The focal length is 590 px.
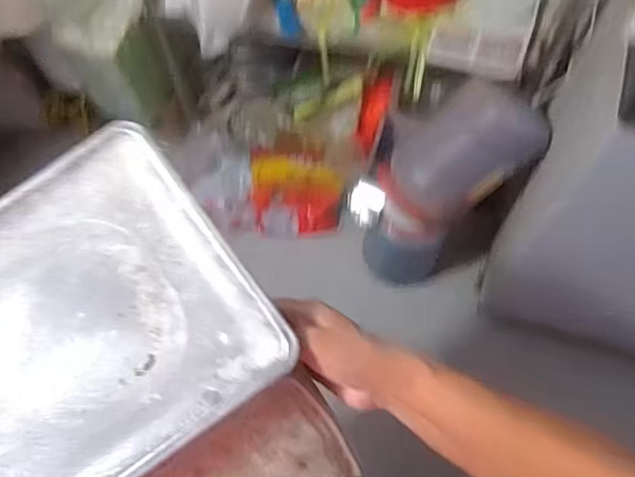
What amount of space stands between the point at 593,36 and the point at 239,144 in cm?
70.7

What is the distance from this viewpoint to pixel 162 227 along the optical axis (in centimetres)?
45.4

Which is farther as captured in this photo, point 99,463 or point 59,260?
point 59,260

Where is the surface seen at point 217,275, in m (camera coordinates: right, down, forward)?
(-0.078, 0.028, 0.437)

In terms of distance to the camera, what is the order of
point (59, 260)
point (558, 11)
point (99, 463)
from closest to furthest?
1. point (99, 463)
2. point (59, 260)
3. point (558, 11)

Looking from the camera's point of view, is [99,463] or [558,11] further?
[558,11]

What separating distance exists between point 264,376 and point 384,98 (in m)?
1.011

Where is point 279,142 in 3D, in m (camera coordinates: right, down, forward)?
(-0.095, -0.209, 1.316)

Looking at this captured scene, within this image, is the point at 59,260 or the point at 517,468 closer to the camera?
the point at 517,468

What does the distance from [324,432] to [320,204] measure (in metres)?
0.990

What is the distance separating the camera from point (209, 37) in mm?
1036

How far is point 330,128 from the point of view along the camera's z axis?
1.331 m

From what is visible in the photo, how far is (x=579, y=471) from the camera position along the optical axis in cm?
37.9

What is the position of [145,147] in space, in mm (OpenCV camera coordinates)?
(-142, -73, 465)

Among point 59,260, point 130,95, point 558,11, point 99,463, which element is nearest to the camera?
point 99,463

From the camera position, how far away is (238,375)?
420mm

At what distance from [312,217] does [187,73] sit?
465mm

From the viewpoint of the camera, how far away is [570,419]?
1379 millimetres

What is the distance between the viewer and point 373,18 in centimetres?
110.4

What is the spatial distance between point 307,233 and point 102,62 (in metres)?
0.619

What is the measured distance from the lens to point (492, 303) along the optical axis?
4.463ft

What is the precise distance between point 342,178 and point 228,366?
0.973 meters

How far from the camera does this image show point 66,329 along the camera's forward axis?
431 millimetres
